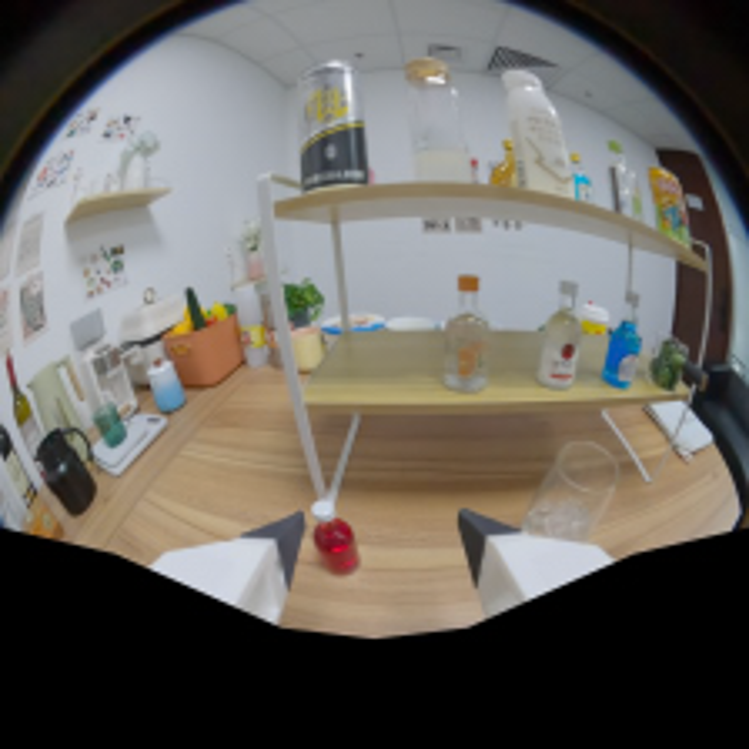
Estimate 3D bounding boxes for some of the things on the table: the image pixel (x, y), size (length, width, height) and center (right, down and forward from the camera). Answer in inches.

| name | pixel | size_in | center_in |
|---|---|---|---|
| small red bottle | [336, 543] | [1.4, 0.9, 3.8] | [-1.3, 6.1, 9.0] |

